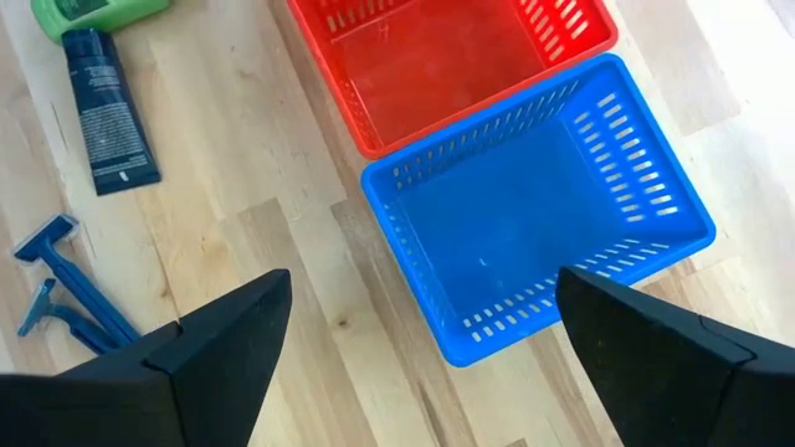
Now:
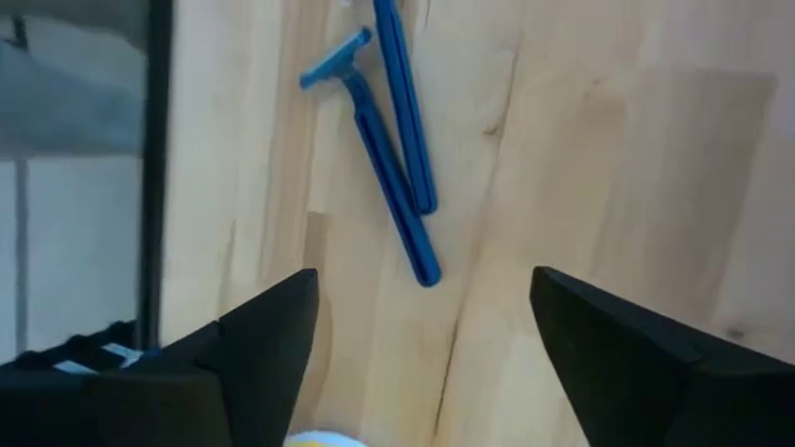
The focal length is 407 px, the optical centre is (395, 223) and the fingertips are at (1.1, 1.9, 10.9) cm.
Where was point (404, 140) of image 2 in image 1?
[109, 330]
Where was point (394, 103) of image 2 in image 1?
[91, 313]
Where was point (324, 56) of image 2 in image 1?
[27, 311]
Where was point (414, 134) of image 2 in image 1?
[113, 323]
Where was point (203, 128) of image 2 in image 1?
out of view
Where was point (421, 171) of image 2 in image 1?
[129, 340]
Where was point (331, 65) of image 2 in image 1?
[33, 313]
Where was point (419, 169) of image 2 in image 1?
[126, 340]
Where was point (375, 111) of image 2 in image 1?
[86, 320]
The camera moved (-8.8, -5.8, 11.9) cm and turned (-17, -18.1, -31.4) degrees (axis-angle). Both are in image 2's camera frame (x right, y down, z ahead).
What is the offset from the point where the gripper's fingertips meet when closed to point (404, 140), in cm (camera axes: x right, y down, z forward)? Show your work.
Same point in image 1: (109, 330)
Lens distortion: small
Corrected for the turn = (109, 330) rotated by (17, 18.1, 31.4) degrees = (282, 95)
Parallax in x = 282 − 404 = -122 px
Pixels from centre = 282 − 395 = -113 px
Depth = (focal length × move right − pixels from centre × move ahead) / parallax = (407 × (-8.8) − (-113) × 11.9) / (-122) = (-3581.6 − (-1344.7)) / (-122) = -2236.9 / (-122) = 18.3 cm
Right of the camera = (x − centre x) × depth / focal length = (404 − 395) × 18.3 / 407 = 0.4 cm
Down from the camera = (y − centre y) × depth / focal length = (140 − 223) × 18.3 / 407 = -3.7 cm
Offset = (right, down, depth) − fingertips = (0.4, -3.7, 18.3) − (1.1, 1.9, 10.9) = (-0.7, -5.6, 7.4) cm
Between the fingers? no
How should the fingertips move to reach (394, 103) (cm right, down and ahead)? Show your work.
Same point in image 1: (91, 313)
Lens distortion: small
Corrected for the turn = (91, 313) rotated by (17, 18.1, 31.4) degrees = (276, 74)
Parallax in x = 276 − 394 = -118 px
Pixels from centre = 276 − 395 = -119 px
Depth = (focal length × move right − pixels from centre × move ahead) / parallax = (407 × (-8.8) − (-119) × 11.9) / (-118) = (-3581.6 − (-1416.1)) / (-118) = -2165.5 / (-118) = 18.4 cm
Right of the camera = (x − centre x) × depth / focal length = (394 − 395) × 18.4 / 407 = 0.0 cm
Down from the camera = (y − centre y) × depth / focal length = (103 − 223) × 18.4 / 407 = -5.4 cm
Offset = (right, down, depth) − fingertips = (0.0, -5.4, 18.4) − (1.1, 1.9, 10.9) = (-1.1, -7.3, 7.5) cm
Between the fingers? no
